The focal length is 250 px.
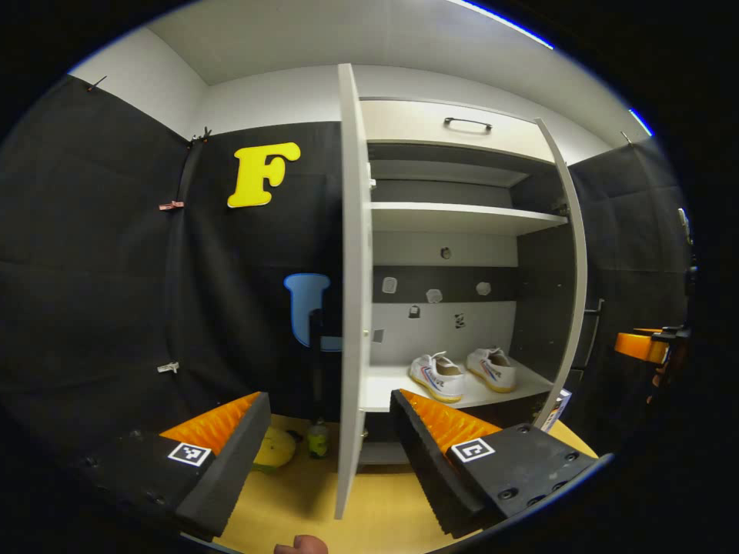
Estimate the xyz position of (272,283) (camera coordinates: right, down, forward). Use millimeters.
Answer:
(-334, 26, 798)

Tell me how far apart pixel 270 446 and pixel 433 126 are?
1.004m

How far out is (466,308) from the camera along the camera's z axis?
711mm

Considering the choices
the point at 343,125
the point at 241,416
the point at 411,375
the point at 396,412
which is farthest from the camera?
the point at 411,375

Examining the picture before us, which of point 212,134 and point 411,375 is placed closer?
point 411,375

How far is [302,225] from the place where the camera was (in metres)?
0.812

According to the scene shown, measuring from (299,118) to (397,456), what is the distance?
138.1 cm

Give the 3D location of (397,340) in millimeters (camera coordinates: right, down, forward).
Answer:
(89, 215, 716)

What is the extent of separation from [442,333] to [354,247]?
0.623m

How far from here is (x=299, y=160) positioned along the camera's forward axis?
0.819 metres

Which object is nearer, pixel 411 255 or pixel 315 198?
pixel 411 255

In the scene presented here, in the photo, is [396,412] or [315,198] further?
[315,198]

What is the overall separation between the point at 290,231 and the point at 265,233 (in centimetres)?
9.4

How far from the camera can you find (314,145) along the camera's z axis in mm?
829

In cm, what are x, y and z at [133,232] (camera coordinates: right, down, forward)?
(-75.9, -17.6, 51.5)

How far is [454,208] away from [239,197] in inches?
29.82

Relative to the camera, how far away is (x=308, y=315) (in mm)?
809

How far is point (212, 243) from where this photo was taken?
76.1 centimetres

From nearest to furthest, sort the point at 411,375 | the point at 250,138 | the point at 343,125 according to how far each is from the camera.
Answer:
the point at 343,125
the point at 411,375
the point at 250,138

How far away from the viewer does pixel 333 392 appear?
32.02 inches

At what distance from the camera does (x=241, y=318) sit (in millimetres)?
779

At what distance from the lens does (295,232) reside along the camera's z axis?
80.9 centimetres

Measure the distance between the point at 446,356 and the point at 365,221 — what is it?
667 mm
